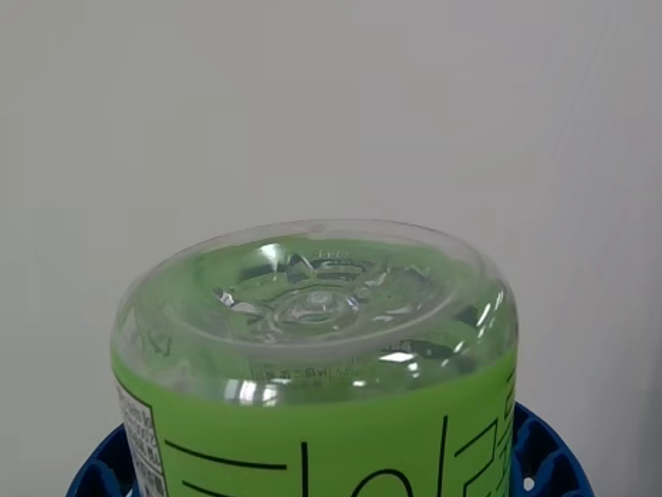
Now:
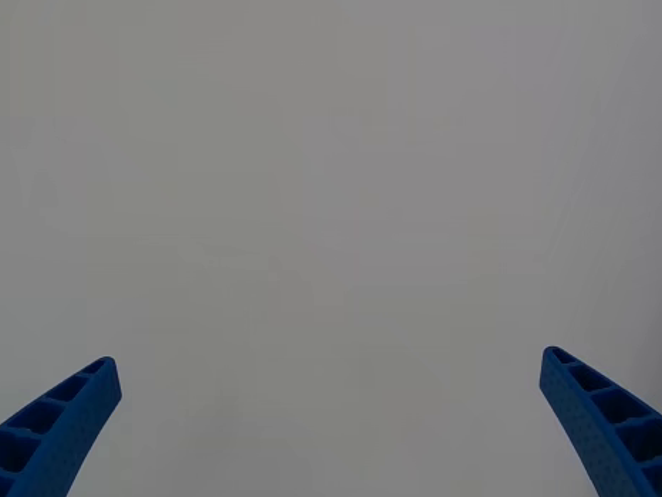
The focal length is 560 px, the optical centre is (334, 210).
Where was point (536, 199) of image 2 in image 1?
[486, 241]
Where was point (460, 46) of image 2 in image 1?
[409, 94]
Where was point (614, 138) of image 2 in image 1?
[563, 181]
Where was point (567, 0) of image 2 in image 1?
[514, 51]
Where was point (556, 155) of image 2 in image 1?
[505, 198]
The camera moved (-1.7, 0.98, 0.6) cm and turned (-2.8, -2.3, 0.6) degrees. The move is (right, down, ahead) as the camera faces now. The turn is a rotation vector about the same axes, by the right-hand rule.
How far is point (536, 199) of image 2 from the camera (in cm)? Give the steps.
In image 1: (486, 241)
Lens distortion: small
Corrected for the turn = (486, 241) rotated by (2.8, 2.3, -0.6) degrees = (510, 212)
Shift in x = 510 - 536 = -26 px
Pixels from centre = 510 - 334 = 176 px
Depth = (focal length · move right - pixels from centre · move ahead) / shift = (560 · (-1.7) - 176 · 0.6) / (-26) = (-952 - 105.6) / (-26) = -1057.6 / (-26) = 40.7 cm
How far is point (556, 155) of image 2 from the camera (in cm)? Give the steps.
In image 1: (505, 198)
Lens distortion: small
Corrected for the turn = (505, 198) rotated by (2.8, 2.3, -0.6) degrees = (530, 168)
Shift in x = 530 - 556 = -26 px
Pixels from centre = 530 - 334 = 196 px
Depth = (focal length · move right - pixels from centre · move ahead) / shift = (560 · (-1.7) - 196 · 0.6) / (-26) = (-952 - 117.6) / (-26) = -1069.6 / (-26) = 41.1 cm
